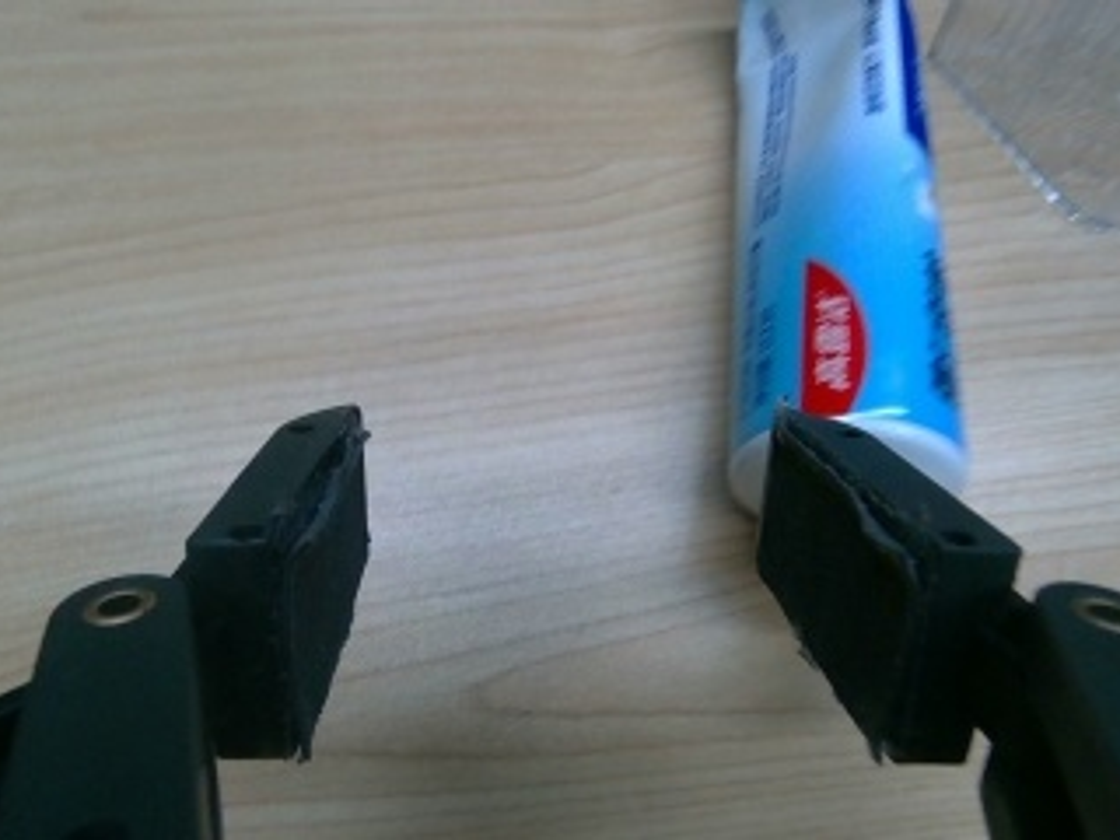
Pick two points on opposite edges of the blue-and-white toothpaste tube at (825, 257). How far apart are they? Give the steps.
Real size ≈ 3.9 cm
Opposite edges: (736, 257), (939, 257)
Apparent size = 939 - 736 = 203 px
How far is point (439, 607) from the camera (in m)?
0.141
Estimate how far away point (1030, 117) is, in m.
0.194
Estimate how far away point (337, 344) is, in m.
0.172
